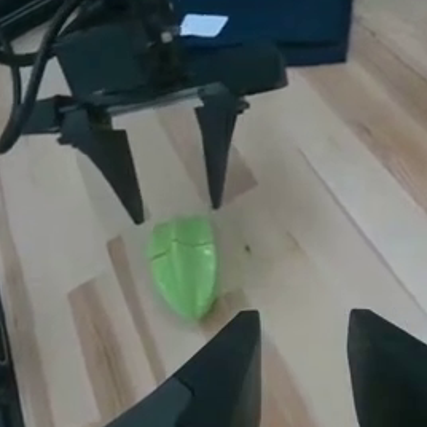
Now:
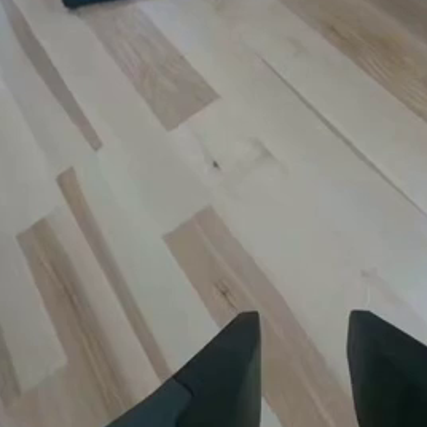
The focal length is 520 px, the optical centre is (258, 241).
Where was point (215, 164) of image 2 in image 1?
[247, 248]
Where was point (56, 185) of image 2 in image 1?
[106, 250]
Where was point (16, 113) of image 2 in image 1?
[77, 177]
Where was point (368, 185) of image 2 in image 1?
[384, 286]
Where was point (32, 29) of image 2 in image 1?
hidden
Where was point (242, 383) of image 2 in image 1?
on the gripper
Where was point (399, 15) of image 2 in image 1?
out of view
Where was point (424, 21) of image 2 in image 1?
out of view
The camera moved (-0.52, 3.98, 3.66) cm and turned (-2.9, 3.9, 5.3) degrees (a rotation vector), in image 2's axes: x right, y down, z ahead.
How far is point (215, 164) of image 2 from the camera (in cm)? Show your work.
Same point in image 1: (247, 248)
Lens distortion: small
With the camera's turn undone = (247, 248) rotated by (2.9, -3.9, -5.3) degrees = (211, 224)
Disparity in y = 224 - 164 = 60 px
Pixels from centre = 224 - 241 = -17 px
Depth = (focal length · move down - pixels from centre · move ahead) / disparity = (520 · 3.98 - (-17) · 3.66) / 60 = (2069.6 - (-62.22)) / 60 = 2131.82 / 60 = 35.5 cm
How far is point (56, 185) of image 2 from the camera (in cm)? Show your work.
Same point in image 1: (106, 250)
Lens distortion: small
With the camera's turn undone = (106, 250) rotated by (2.9, -3.9, -5.3) degrees = (67, 240)
Disparity in y = 240 - 185 = 55 px
Pixels from centre = 240 - 241 = -1 px
Depth = (focal length · move down - pixels from centre · move ahead) / disparity = (520 · 3.98 - (-1) · 3.66) / 55 = (2069.6 - (-3.66)) / 55 = 2073.26 / 55 = 37.7 cm
